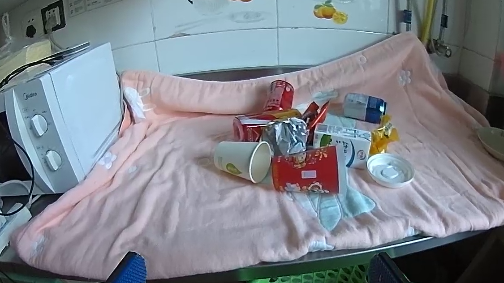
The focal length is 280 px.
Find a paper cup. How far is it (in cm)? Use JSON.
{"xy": [244, 160], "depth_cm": 45.0}
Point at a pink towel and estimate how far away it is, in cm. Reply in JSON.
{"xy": [174, 201], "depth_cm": 44.5}
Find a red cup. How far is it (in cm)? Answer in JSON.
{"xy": [309, 171], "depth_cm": 41.2}
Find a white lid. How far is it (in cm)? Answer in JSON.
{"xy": [389, 170], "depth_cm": 48.7}
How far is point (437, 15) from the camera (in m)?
0.597
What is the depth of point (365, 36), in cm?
67.1
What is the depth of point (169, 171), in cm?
51.5
